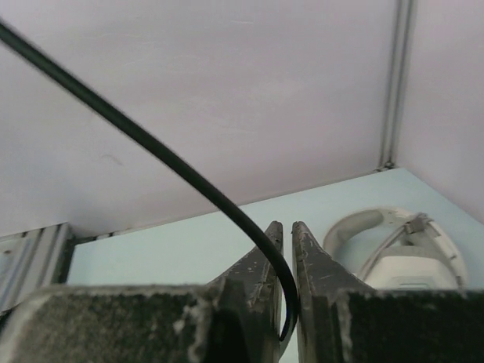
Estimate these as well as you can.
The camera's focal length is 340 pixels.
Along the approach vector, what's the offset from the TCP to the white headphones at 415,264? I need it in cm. Close to 10.6 cm.
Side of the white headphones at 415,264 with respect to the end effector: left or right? Right!
